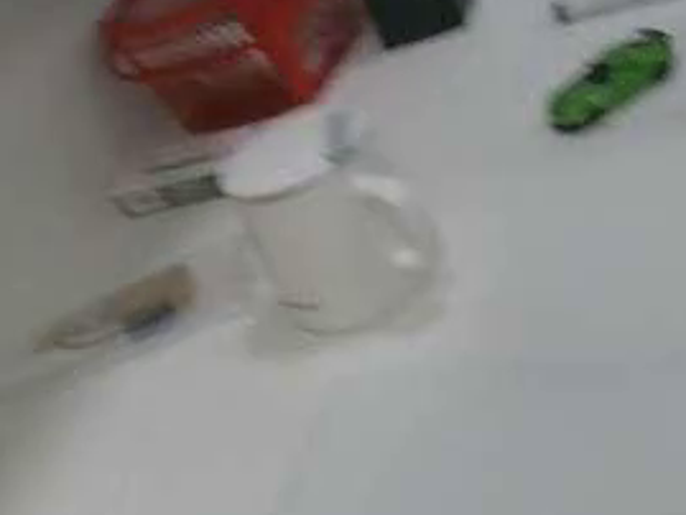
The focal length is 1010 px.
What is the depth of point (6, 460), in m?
0.608
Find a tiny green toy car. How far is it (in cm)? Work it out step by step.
Pixel: (633, 67)
Edges: (550, 121), (671, 41)
Apparent size = √((671 - 550)² + (121 - 41)²) = 145 px
Actual size ≈ 8.3 cm
Distance = focal length × actual size / apparent size = 1010 × 8.3 / 145 = 57.8 cm
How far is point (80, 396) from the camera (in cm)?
62.3
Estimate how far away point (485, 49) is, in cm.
73.2
